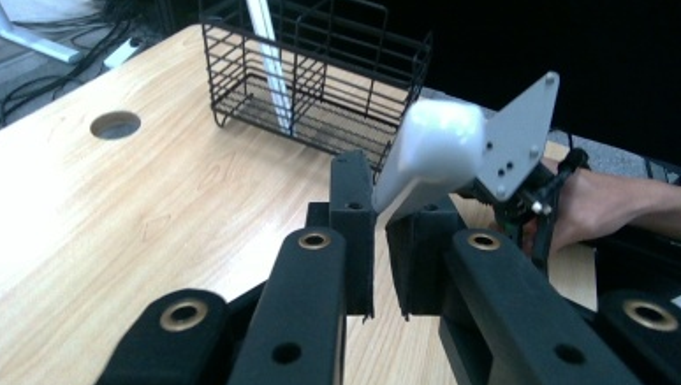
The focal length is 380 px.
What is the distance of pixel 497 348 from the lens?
57 millimetres

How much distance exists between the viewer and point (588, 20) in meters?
0.90

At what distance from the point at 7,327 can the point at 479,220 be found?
397 millimetres

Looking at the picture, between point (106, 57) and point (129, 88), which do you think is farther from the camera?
point (106, 57)

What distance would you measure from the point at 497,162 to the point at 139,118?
386 mm

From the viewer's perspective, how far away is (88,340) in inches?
10.68

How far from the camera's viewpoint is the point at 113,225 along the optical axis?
0.34 metres

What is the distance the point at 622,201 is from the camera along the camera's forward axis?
1.058 ft

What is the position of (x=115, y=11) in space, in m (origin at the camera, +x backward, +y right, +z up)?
(-1.720, -1.005, 0.811)

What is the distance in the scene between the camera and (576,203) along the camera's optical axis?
320mm

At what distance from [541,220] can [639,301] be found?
23.9cm

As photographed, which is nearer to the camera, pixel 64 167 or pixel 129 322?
pixel 129 322

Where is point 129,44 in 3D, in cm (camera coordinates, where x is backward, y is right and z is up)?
(-165.8, -90.8, 63.7)

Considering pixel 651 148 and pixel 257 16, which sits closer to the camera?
pixel 257 16

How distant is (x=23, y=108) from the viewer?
1341mm

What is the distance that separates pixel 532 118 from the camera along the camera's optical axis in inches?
9.95

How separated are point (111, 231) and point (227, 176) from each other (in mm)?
112
